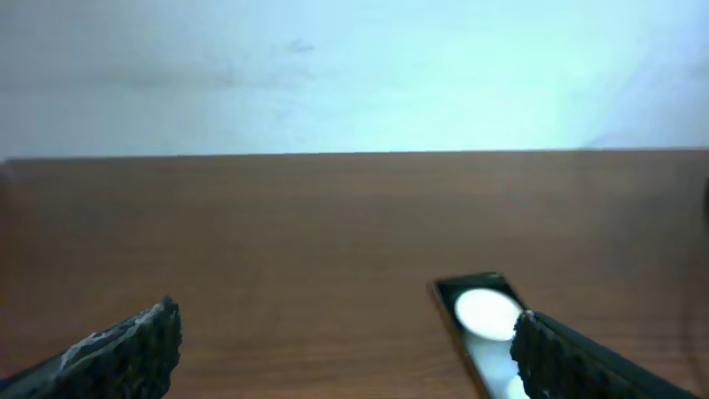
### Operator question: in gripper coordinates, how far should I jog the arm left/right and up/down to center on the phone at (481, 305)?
11.3 centimetres right and 15.4 centimetres down

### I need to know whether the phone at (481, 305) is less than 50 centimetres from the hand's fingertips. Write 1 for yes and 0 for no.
1

